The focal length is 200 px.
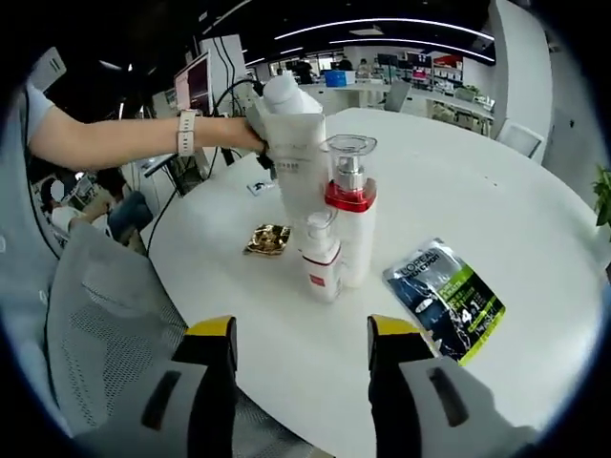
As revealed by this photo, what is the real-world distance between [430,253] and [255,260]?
247 millimetres

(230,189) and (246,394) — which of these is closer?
(246,394)

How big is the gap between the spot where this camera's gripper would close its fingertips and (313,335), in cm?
8.6

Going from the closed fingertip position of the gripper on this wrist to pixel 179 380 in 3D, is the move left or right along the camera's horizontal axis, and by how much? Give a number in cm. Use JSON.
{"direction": "left", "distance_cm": 5.7}

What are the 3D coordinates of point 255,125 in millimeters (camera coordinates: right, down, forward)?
(-56, -119, 205)

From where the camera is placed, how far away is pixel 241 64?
9.615 ft

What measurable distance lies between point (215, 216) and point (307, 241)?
0.952 feet

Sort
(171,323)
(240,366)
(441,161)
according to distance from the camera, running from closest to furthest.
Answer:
(240,366)
(171,323)
(441,161)

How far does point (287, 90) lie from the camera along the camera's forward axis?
16.6cm

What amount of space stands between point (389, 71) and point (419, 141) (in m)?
4.805

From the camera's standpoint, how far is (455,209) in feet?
0.942

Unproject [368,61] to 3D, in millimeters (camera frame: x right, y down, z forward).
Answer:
(1602, -4179, 3525)

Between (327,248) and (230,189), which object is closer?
(327,248)

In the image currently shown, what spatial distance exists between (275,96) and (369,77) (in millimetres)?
5336

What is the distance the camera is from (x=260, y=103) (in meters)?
0.187

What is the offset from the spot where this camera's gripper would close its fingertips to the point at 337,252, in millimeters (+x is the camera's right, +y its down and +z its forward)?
(17, -36, 38)

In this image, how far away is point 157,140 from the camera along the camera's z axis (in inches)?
7.48

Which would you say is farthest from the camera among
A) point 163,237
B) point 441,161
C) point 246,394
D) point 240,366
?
point 441,161

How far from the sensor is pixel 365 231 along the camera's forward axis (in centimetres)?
16.2

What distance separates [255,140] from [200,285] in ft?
0.706

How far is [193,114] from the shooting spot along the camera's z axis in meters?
0.199

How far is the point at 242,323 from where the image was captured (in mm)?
211

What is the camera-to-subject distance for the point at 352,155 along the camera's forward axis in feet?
0.412

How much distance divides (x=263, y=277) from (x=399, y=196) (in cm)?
27.3

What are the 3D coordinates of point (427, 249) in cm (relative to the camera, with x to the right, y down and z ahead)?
(17.2, 2.9, 24.3)

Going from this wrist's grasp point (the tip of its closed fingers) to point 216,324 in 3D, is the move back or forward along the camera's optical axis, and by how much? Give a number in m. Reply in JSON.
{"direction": "back", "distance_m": 0.034}
